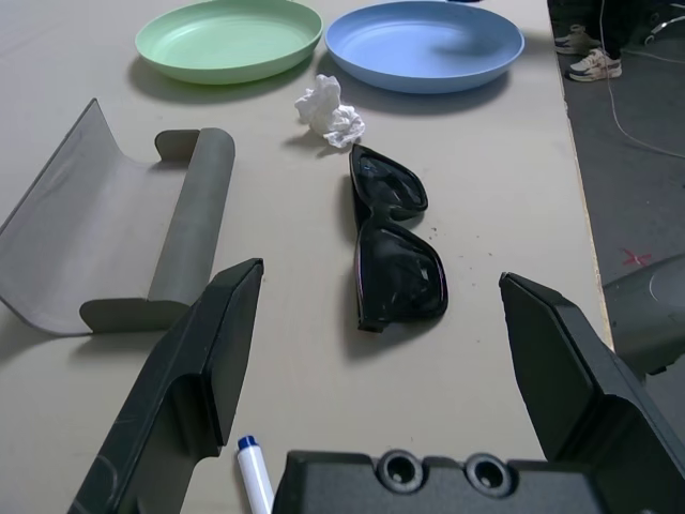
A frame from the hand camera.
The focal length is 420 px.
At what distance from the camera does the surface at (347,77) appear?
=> Roughly 42 centimeters.
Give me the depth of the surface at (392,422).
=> Roughly 19 centimeters.
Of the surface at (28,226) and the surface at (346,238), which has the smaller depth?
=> The surface at (28,226).
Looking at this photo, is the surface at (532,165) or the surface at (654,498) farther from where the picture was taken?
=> The surface at (532,165).
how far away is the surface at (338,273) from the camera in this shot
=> Roughly 25 centimeters.
